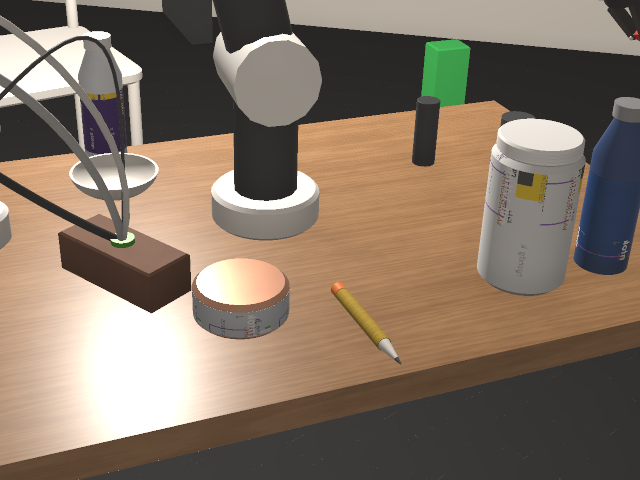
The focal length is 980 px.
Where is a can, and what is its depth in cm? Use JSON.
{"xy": [240, 298], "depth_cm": 82.7}
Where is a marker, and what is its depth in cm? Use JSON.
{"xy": [364, 320], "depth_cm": 84.5}
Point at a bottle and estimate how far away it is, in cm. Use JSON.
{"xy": [101, 95], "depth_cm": 108.6}
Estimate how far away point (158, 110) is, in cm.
331.6
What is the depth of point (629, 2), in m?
1.020
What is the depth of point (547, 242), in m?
0.877
